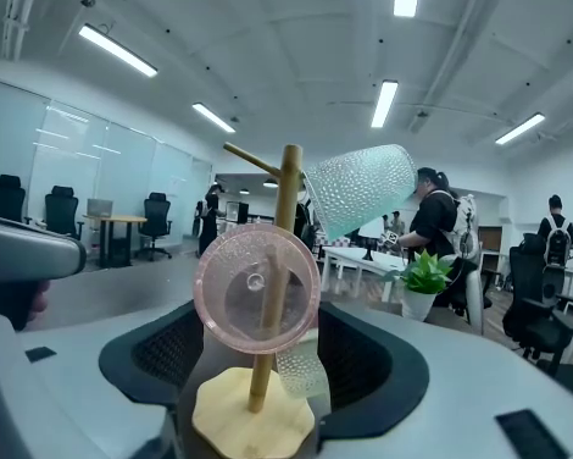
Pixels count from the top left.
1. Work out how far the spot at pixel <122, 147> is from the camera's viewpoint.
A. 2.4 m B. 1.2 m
A.
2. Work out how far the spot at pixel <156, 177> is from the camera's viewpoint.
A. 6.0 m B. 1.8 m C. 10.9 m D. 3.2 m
D.
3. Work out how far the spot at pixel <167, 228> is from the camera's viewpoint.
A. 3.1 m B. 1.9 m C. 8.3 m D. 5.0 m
A.
